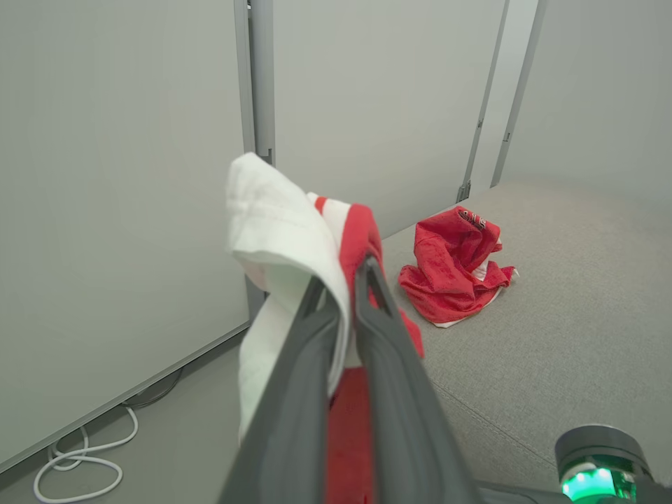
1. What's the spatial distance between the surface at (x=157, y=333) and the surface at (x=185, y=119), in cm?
41.5 cm.
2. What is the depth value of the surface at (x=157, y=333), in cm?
69.7 cm.
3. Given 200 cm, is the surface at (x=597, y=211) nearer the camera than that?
Yes.
